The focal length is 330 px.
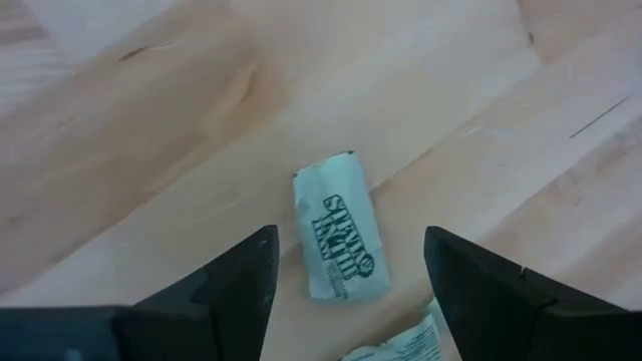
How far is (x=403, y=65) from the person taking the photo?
11.6 centimetres

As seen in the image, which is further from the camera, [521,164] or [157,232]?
[521,164]

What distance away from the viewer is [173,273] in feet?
0.370

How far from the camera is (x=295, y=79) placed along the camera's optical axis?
0.358 ft

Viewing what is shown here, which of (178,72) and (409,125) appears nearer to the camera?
(178,72)

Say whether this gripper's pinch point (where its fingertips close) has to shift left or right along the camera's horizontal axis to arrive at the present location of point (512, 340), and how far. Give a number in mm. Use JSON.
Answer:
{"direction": "right", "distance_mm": 28}

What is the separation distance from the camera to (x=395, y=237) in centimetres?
12.9

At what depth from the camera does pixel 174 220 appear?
10.9 centimetres

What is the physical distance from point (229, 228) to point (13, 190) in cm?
6.5

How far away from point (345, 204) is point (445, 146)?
0.046 metres

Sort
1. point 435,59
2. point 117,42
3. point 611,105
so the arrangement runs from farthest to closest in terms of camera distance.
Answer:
point 611,105 > point 435,59 > point 117,42

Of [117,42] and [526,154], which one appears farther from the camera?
[526,154]

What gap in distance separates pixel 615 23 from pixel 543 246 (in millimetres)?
97

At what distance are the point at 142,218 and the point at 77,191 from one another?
2.1cm

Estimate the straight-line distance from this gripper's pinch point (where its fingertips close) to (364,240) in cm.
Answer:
1.3

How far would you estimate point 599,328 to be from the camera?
0.047 metres

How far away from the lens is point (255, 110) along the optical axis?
0.108 m

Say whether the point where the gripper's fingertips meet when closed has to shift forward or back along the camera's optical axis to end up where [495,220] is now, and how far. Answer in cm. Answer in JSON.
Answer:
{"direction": "forward", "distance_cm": 2.8}

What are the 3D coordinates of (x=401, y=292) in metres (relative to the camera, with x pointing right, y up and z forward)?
(0.032, -0.045, 0.134)

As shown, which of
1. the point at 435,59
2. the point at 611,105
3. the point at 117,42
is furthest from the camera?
the point at 611,105

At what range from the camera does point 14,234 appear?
0.328 feet

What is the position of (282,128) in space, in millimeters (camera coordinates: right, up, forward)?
(-14, 19, 111)

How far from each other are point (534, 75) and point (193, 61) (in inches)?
5.05

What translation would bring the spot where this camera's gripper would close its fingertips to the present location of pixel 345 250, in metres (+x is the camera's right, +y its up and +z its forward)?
(-0.002, -0.005, 0.009)

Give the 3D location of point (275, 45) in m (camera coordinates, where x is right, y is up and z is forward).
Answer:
(-0.016, 0.045, 0.106)

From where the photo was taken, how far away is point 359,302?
0.131 metres
